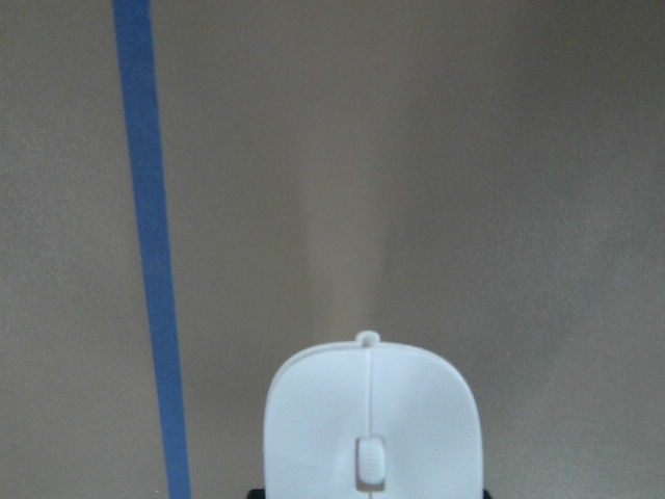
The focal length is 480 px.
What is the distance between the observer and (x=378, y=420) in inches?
5.15

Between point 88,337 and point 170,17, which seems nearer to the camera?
point 170,17

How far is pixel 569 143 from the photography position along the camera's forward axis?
15.8 cm

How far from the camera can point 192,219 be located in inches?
6.45

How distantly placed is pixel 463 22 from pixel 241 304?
119mm

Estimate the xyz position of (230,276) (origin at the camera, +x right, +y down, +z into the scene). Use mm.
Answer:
(-37, 9, 174)

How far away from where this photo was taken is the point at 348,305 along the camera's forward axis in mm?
182

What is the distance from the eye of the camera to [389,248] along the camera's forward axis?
0.566 feet

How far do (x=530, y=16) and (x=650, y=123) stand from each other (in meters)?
0.055

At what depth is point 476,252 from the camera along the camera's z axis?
6.89 inches

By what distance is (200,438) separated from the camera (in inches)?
8.24

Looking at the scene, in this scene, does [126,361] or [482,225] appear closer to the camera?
[482,225]

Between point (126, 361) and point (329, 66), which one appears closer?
point (329, 66)

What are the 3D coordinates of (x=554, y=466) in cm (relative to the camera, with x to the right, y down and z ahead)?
(10.5, 10.2, 22.8)

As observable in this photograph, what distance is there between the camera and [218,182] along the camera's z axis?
15.8cm

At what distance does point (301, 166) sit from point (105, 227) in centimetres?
7.0

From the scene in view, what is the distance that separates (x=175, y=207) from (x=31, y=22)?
6.5cm

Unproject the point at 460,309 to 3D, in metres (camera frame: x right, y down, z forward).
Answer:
(0.050, 0.022, 0.186)

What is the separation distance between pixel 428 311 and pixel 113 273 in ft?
0.384

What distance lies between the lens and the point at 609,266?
0.589ft

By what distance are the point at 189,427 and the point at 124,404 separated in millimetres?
29

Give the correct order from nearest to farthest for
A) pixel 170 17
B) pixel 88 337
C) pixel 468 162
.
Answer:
pixel 170 17, pixel 468 162, pixel 88 337

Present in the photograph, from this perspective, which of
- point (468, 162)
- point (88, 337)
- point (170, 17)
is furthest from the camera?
point (88, 337)
